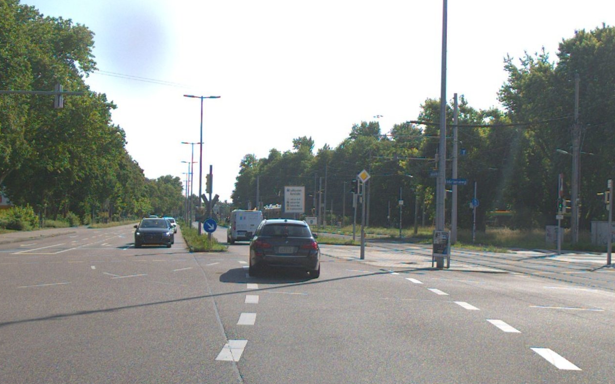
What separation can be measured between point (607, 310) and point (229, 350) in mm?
9479

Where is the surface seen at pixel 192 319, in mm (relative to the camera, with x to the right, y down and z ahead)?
(-1788, 1876, 12177)

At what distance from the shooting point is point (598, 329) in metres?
12.5

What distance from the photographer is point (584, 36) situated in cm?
7556

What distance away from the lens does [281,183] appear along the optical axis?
7448 centimetres

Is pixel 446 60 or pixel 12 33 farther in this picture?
pixel 12 33

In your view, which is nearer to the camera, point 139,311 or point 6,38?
point 139,311

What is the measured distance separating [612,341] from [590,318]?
3.08 m

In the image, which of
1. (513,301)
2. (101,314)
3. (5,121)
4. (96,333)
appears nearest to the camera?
(96,333)

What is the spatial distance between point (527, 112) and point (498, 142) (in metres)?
4.06

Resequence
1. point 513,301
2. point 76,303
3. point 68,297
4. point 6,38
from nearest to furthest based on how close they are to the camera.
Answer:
1. point 76,303
2. point 68,297
3. point 513,301
4. point 6,38

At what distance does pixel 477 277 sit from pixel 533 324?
1177 cm

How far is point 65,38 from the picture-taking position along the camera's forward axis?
64.8 metres

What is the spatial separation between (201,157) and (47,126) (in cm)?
2652

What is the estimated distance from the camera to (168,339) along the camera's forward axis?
10.1m

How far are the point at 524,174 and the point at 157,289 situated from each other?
6328 cm

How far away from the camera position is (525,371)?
8.51m

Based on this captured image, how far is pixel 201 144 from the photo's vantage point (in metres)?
49.6

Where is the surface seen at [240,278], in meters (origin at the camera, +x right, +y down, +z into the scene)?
(-1.74, 2.14, 20.34)

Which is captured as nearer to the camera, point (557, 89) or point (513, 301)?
point (513, 301)

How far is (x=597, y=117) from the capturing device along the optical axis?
69543mm

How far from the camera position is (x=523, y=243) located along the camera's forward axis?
184 feet

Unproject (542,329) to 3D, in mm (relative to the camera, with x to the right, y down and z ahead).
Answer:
(3568, 2005, 12107)
